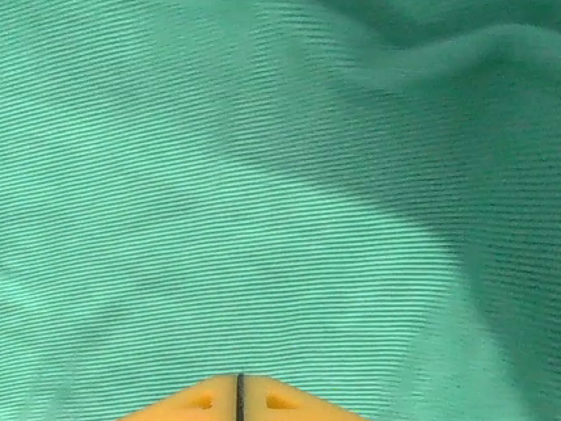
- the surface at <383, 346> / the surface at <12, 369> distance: 0.125 meters
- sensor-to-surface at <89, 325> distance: 0.161 meters
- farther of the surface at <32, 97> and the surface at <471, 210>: The surface at <32, 97>
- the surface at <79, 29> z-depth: 0.148 meters
